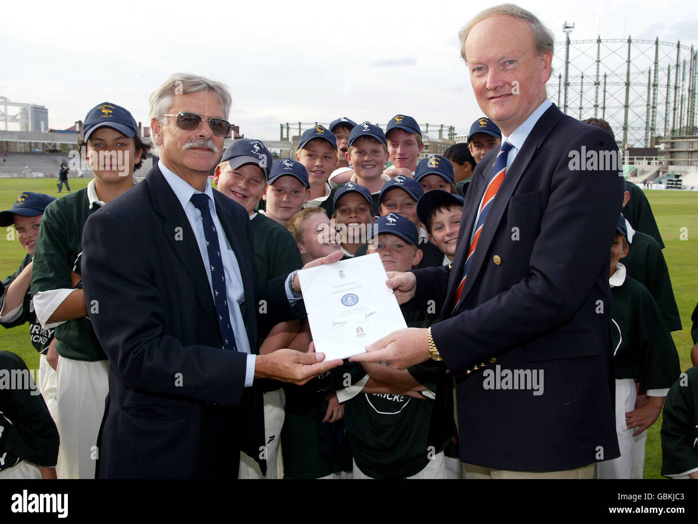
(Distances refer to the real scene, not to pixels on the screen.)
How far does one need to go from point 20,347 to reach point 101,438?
228 inches

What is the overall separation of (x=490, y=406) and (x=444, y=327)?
44cm

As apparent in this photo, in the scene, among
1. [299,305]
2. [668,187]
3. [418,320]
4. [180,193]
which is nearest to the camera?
[180,193]

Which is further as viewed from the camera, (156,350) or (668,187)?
(668,187)

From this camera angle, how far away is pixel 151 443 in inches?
97.1

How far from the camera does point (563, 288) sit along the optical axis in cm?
228

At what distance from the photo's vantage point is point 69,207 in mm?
3889

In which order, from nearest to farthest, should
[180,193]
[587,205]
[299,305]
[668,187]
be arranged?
[587,205], [180,193], [299,305], [668,187]

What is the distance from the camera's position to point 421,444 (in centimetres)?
390

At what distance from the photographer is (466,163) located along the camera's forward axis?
23.8ft

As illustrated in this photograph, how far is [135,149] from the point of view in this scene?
446 centimetres

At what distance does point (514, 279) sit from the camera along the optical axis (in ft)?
8.05

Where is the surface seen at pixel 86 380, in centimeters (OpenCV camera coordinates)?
(-189, 85, 395)

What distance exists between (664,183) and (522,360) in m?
83.2

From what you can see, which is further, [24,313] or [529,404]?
[24,313]

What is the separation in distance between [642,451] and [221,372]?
3.68 meters

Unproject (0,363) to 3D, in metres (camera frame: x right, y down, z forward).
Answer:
(-2.29, 0.66, 3.61)

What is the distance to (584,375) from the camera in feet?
7.81

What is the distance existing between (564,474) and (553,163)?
1.38 meters

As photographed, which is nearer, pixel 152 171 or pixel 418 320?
pixel 152 171

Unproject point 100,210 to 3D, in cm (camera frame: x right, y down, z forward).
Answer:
(-110, -23, 242)

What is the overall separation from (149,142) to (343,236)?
1.98m

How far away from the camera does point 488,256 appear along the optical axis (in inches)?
99.3
